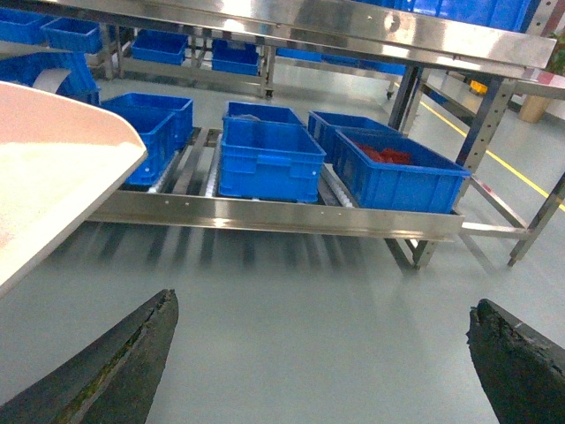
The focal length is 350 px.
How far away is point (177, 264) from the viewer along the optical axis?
4.387 ft

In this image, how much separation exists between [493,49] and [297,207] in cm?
66.3

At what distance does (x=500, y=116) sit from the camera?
1167 mm

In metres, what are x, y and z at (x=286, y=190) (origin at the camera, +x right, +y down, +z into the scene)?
(-0.006, -0.094, 1.132)

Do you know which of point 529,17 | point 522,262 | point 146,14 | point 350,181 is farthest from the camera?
point 522,262

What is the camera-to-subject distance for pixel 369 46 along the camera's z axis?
870 mm

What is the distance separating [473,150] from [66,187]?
128.1cm

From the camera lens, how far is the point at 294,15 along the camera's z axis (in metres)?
0.807

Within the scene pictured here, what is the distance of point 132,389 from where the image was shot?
78 millimetres

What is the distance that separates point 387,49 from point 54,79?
3.922ft

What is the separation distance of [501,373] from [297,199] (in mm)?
1072

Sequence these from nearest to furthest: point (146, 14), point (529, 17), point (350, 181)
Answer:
point (146, 14)
point (529, 17)
point (350, 181)

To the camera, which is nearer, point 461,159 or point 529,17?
point 529,17

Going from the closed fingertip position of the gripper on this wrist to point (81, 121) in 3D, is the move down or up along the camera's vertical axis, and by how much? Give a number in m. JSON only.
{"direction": "up", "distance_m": 0.109}

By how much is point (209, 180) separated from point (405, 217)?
0.671m

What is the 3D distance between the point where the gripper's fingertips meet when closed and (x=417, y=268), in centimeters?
149.3

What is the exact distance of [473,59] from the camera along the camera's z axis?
923mm

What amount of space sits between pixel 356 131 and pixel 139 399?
5.044ft

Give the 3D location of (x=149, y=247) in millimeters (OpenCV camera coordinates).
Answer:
(-548, 111, 1398)

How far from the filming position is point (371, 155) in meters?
1.397

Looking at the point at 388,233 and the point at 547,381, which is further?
the point at 388,233

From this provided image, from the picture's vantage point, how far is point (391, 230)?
3.763 feet

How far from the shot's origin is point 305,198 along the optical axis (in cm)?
115.6

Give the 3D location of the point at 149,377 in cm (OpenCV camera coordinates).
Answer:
(-3.3, 3.8, 8.5)

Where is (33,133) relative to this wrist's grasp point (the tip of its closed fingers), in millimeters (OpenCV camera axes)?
(-224, -96, 197)

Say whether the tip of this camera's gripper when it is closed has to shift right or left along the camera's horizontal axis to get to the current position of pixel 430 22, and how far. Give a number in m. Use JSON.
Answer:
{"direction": "right", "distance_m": 0.335}

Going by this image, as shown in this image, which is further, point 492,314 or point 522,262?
point 522,262
